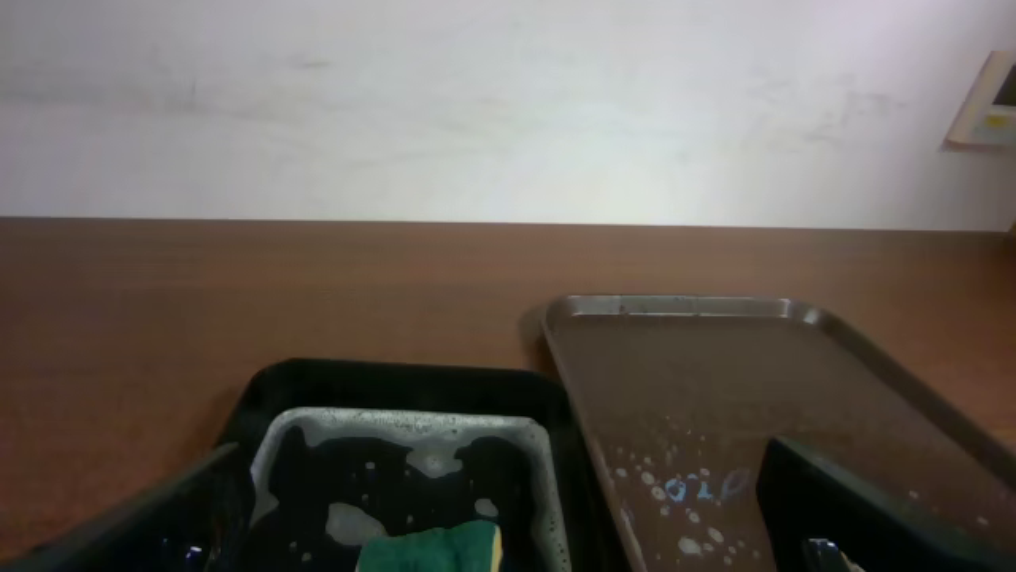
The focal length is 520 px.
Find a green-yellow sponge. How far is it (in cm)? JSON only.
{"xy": [461, 548], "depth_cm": 23.3}
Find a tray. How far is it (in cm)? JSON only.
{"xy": [704, 374], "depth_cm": 42.1}
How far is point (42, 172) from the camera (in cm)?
51.7
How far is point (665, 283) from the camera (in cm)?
56.1
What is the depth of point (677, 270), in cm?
59.3
